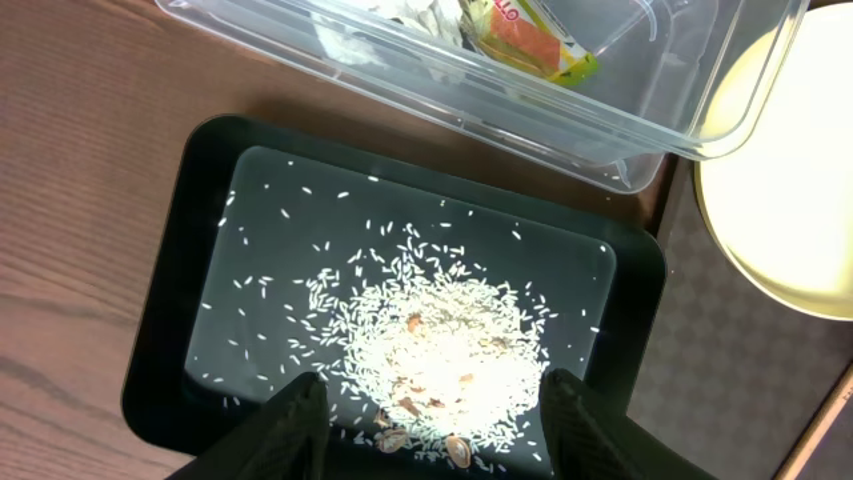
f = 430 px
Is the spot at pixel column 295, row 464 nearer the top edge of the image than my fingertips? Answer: No.
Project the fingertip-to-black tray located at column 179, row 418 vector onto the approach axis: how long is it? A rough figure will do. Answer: Ignoring sideways offset, the black tray located at column 179, row 418 is ahead of the fingertips along the tool axis by 5 in.
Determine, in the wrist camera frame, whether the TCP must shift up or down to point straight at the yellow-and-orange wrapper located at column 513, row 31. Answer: For the fingers to point right at the yellow-and-orange wrapper located at column 513, row 31, the wrist-cam view says move up.
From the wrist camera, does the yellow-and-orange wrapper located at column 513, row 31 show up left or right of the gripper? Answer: In this image, the yellow-and-orange wrapper located at column 513, row 31 sits on the gripper's right.
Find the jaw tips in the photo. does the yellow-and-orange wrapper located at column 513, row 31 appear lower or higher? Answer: The yellow-and-orange wrapper located at column 513, row 31 is higher in the photo.
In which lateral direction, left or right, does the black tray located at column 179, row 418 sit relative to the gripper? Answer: The black tray located at column 179, row 418 lies to the gripper's left.
